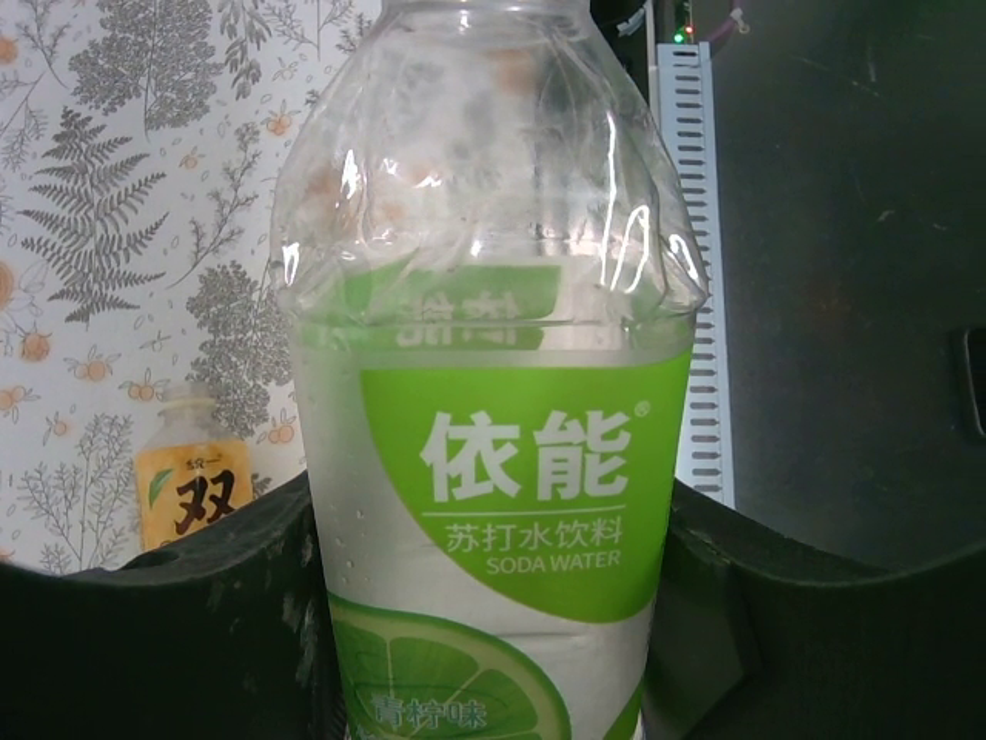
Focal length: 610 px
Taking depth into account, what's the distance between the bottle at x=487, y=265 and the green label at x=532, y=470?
2.5 cm.
